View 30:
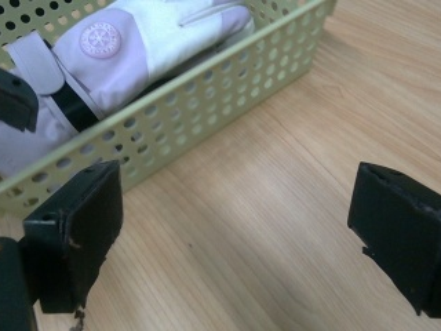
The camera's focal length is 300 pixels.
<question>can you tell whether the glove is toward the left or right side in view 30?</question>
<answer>Left.</answer>
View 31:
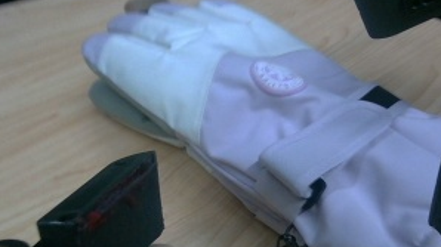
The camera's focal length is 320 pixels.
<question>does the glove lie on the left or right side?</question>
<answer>Right.</answer>
